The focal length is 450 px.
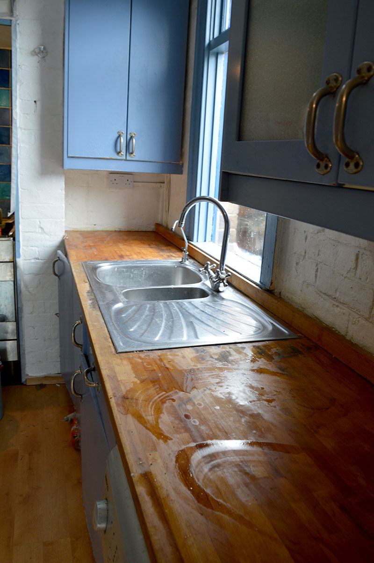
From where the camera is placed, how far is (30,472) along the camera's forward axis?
2090mm

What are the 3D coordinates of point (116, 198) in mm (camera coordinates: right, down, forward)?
(-469, -551, 2990)

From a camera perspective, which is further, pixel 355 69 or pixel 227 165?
pixel 227 165

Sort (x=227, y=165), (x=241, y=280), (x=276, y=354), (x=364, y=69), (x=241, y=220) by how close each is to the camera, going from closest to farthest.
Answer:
(x=364, y=69), (x=227, y=165), (x=276, y=354), (x=241, y=280), (x=241, y=220)

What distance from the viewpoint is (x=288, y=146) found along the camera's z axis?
0.79 meters

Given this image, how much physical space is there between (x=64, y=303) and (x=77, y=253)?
309 millimetres

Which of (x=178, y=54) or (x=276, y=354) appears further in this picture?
(x=178, y=54)

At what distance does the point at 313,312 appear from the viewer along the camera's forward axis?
140 cm

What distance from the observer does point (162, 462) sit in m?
0.78

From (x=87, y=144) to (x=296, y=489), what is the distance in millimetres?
2210

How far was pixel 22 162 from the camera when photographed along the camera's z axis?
262 cm

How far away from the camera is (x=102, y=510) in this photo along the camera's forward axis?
0.93 m

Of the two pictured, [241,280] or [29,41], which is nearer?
[241,280]

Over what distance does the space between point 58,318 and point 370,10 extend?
259 cm

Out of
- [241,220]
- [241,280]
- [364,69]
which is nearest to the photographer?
[364,69]

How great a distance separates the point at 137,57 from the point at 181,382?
2.04 meters

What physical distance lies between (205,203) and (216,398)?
161 cm

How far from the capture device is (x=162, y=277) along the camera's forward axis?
220 centimetres

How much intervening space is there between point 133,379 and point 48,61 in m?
2.18

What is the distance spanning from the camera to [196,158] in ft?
8.07

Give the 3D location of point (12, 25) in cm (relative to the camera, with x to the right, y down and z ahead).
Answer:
(-95, -138, 245)

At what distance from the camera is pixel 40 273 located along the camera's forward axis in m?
2.80

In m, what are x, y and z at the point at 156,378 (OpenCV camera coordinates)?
(-0.07, 0.23, 1.08)
